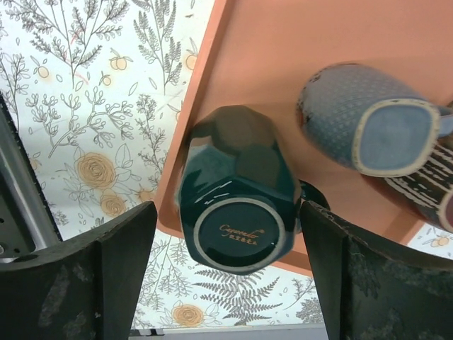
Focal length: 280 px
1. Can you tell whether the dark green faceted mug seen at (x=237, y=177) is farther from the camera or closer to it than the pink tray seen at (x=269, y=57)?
closer
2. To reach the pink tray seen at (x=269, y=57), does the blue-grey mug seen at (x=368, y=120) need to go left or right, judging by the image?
left
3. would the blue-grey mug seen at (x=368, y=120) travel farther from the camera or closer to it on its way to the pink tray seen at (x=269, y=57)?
farther
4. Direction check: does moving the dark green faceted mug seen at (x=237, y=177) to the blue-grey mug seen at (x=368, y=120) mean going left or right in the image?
right
